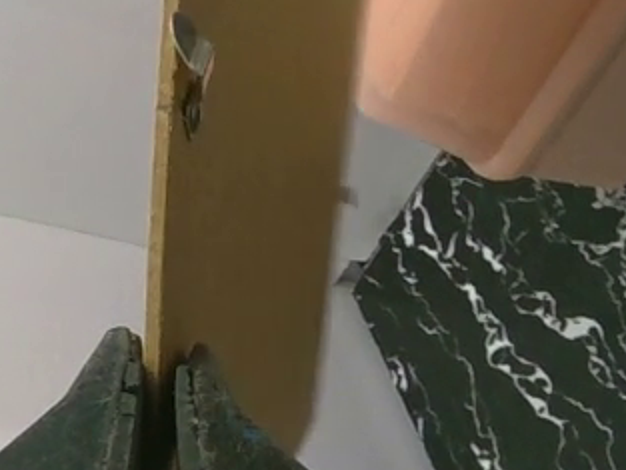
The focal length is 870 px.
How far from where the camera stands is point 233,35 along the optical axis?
0.498ft

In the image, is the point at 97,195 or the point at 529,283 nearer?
the point at 529,283

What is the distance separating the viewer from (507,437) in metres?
0.664

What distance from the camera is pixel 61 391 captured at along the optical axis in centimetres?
62.0

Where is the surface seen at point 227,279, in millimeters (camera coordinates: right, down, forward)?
(-16, 8, 157)

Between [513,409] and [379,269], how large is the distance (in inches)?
8.87

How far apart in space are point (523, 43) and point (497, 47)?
1.5cm

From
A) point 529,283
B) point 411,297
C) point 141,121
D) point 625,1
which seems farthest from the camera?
point 411,297

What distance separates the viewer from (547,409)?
0.637 m

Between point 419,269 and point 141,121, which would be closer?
point 141,121

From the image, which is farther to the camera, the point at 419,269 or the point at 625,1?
the point at 419,269

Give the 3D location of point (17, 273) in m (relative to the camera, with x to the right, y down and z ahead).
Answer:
(-0.248, 0.032, 0.696)

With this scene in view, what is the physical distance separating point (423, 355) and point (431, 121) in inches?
11.48

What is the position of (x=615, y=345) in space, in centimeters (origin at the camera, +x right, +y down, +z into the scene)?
(19.3, 7.2, 60.1)

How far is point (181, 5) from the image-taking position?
0.129 metres

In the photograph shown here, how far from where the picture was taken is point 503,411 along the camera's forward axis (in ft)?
2.203

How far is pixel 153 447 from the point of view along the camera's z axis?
0.337 feet

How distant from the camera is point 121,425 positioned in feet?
0.321

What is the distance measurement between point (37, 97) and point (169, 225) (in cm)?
61.6

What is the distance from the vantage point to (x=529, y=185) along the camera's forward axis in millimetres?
702

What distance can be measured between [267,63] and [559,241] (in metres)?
0.525

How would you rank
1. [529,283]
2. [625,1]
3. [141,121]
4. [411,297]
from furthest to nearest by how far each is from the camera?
[411,297] > [141,121] > [529,283] > [625,1]

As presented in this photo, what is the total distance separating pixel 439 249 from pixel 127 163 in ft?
0.930
